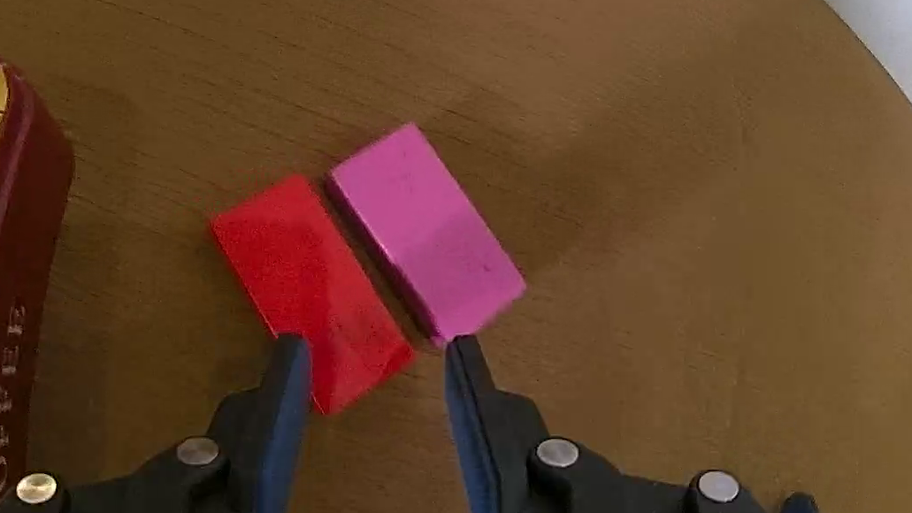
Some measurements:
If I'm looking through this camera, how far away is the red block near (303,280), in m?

0.127 m

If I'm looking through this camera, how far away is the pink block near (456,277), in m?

0.133 m

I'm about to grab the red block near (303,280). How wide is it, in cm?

2.6 cm

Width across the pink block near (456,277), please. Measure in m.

0.027 m

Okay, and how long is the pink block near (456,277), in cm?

5.4 cm

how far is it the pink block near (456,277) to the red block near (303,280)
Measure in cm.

3.7 cm

